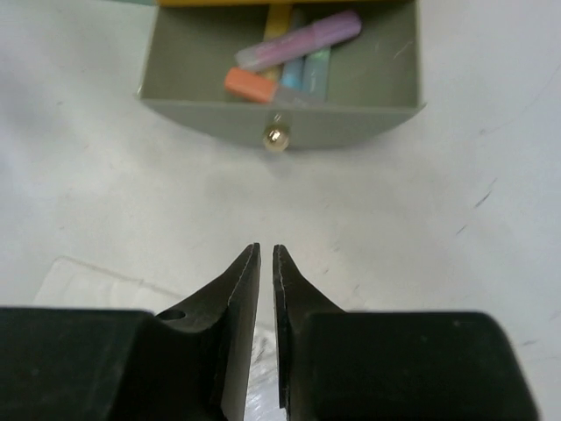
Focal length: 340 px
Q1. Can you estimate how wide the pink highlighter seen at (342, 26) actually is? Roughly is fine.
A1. It's about 22 millimeters across.

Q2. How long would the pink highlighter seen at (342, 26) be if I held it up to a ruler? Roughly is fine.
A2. I'd put the pink highlighter seen at (342, 26) at 116 millimeters.

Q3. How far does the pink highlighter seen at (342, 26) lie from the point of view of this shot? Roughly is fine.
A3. Around 308 millimeters.

